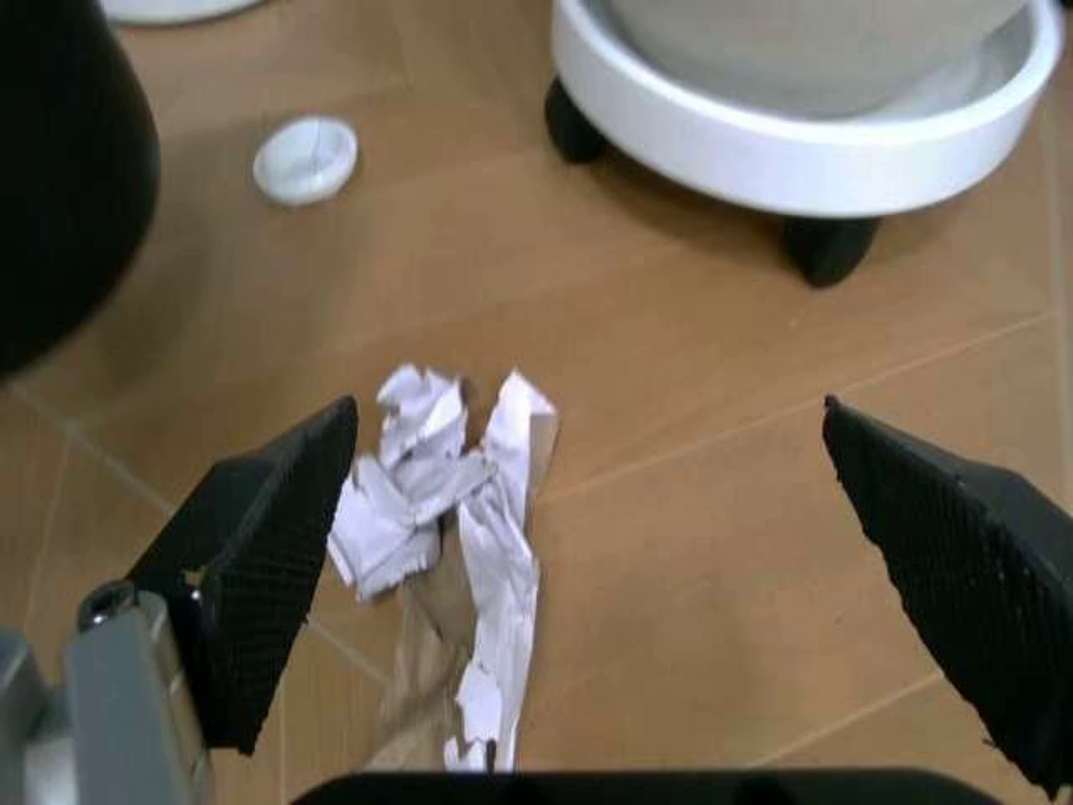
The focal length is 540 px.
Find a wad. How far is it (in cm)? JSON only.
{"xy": [445, 503], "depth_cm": 29.6}
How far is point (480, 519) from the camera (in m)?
0.287
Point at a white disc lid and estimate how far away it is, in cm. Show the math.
Pixel: (305, 158)
Edges: (253, 161), (356, 161)
Size in pixels = 356 - 253 = 103 px
Real size ≈ 10.0 cm
Depth = focal length * real size / size in pixels = 540 * 10.0 / 103 = 52.4 cm
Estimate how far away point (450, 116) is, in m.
0.554
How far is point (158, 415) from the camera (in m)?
0.392
